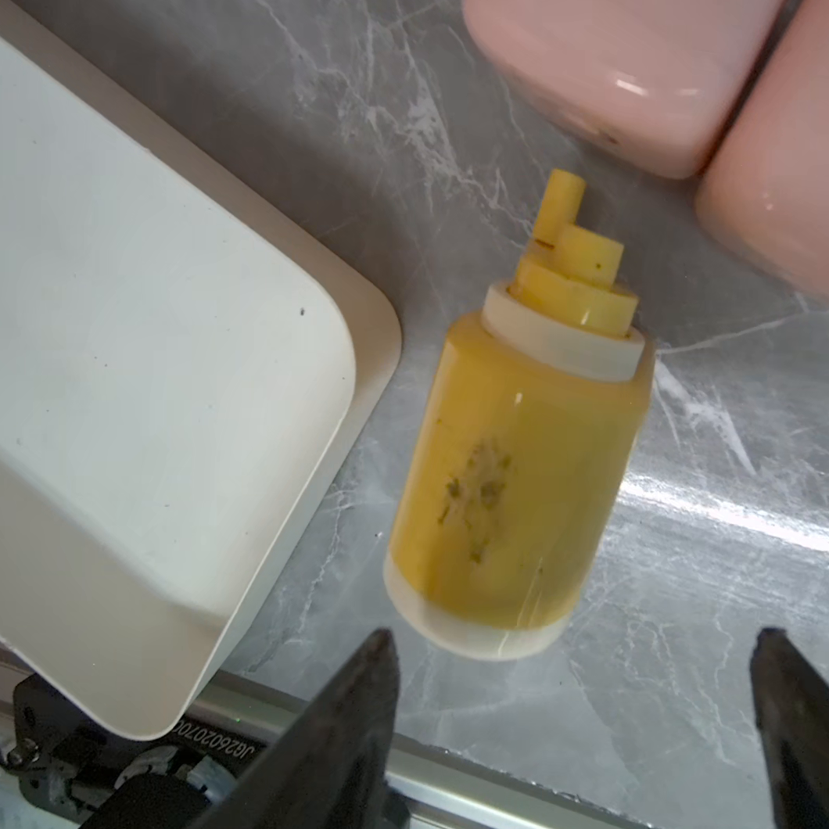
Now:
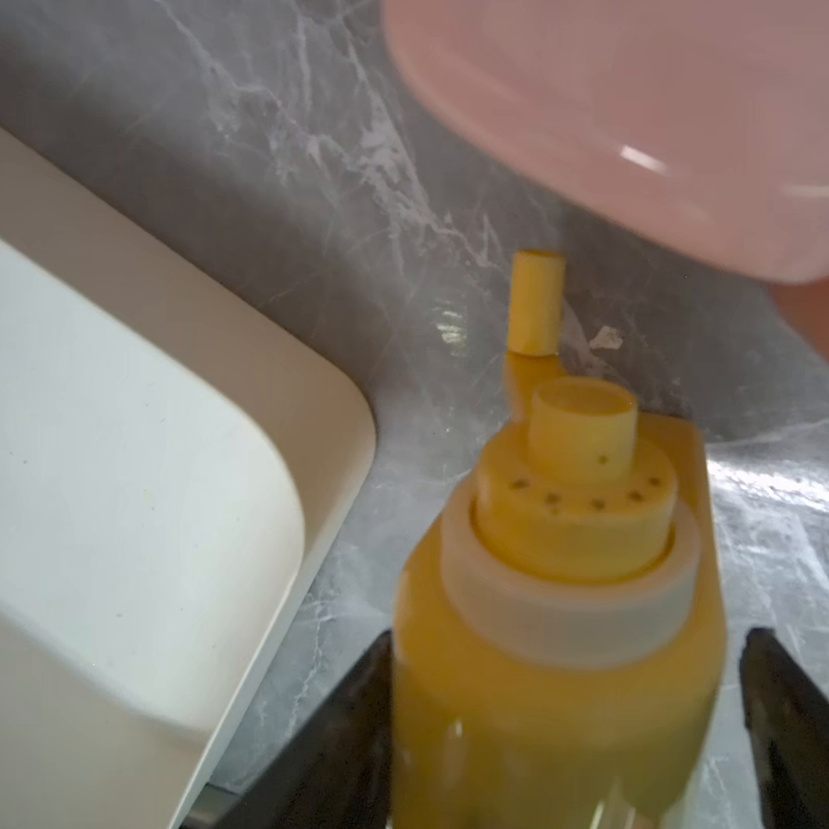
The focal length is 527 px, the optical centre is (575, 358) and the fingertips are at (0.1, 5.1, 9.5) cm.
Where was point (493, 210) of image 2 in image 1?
[503, 166]
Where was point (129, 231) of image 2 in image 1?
[223, 172]
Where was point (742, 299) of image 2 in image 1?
[684, 235]
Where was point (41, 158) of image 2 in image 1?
[156, 115]
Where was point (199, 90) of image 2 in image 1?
[288, 70]
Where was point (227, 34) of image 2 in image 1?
[313, 31]
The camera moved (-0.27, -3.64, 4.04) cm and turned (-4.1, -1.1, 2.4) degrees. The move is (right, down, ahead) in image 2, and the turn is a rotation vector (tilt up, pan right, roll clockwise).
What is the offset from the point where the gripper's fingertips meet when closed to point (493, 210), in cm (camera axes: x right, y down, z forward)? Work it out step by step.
Match in image 1: (503, 166)
Lens distortion: small, but non-square pixels can throw off triangulation
Estimated depth ≈ 12.8 cm
Right of the camera ≈ -2.0 cm
Down from the camera ≈ -3.3 cm
Offset = (right, down, depth) − fingertips = (-2.0, -3.3, 12.8) − (0.1, 5.1, 9.5) = (-2.1, -8.4, 3.3) cm
Is that point where the fingertips would close? no
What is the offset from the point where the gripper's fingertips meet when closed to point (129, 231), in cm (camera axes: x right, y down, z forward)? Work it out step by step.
Match in image 1: (223, 172)
Lens distortion: small
Without the rotation = (223, 172) rotated by (4.1, 1.1, -2.4) degrees = (220, 146)
Disparity in x = 220 − 129 = 91 px
Pixels from centre = 220 − 575 = -355 px
Depth = (focal length × move right − pixels from centre × move ahead) / disparity = (527 × (-0.27) − (-355) × 4.04) / 91 = (-142.29 − (-1434.2)) / 91 = 1291.91 / 91 = 14.2 cm
Right of the camera ≈ -12.1 cm
Down from the camera ≈ -3.2 cm
Offset = (right, down, depth) − fingertips = (-12.1, -3.2, 14.2) − (0.1, 5.1, 9.5) = (-12.2, -8.3, 4.7) cm
Is that point where the fingertips would close? no
